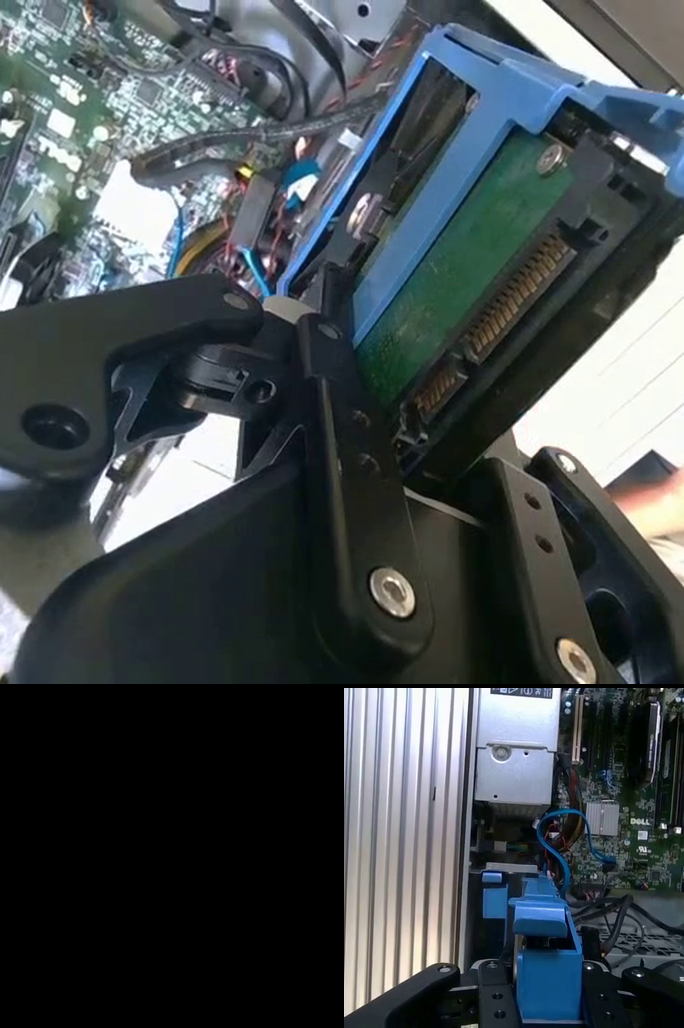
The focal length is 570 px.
Tell which is farther away: the disk near (471, 273) or the spot at (613, 348).
[A] the spot at (613, 348) [B] the disk near (471, 273)
Answer: [A] the spot at (613, 348)
Tell which is farther away: the spot at (165, 231) or the spot at (654, 35).
[A] the spot at (165, 231) [B] the spot at (654, 35)
Answer: [A] the spot at (165, 231)
Tell which is farther away: the spot at (491, 341) or the spot at (20, 572).
[A] the spot at (491, 341) [B] the spot at (20, 572)
Answer: [A] the spot at (491, 341)
What's the range from the camera to the spot at (253, 546)?
[A] 3.6 cm [B] 7.0 cm [C] 5.0 cm
Answer: [B] 7.0 cm
Quick one: depth of the spot at (39, 529)?
[A] 28.6 cm [B] 10.8 cm [C] 17.5 cm [D] 6.6 cm
Answer: [D] 6.6 cm
Could you tell me how far apart the disk near (471, 273) and the spot at (654, 35) really are?
[A] 8.2 cm [B] 3.1 cm [C] 5.1 cm [D] 13.3 cm
Answer: [D] 13.3 cm
What distance is there between the spot at (39, 529) and the spot at (20, 572), in cm?
Answer: 0.6 cm
